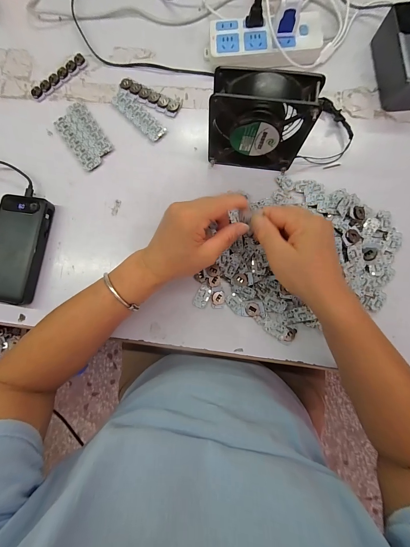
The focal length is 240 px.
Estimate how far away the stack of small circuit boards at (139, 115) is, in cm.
39.0
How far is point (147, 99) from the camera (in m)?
0.390
